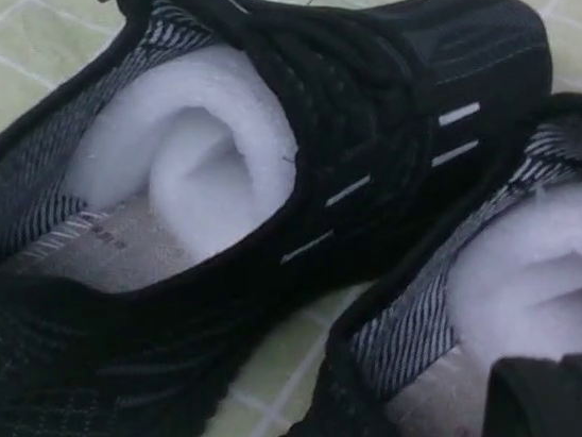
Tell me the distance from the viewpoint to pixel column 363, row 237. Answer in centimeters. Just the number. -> 30
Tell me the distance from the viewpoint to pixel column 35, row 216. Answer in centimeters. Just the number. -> 28
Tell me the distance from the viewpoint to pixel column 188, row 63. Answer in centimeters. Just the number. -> 27
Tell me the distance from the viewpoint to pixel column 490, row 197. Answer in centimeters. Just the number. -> 24
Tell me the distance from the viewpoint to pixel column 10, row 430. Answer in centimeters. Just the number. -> 24
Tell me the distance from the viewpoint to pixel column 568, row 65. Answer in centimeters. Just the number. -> 42
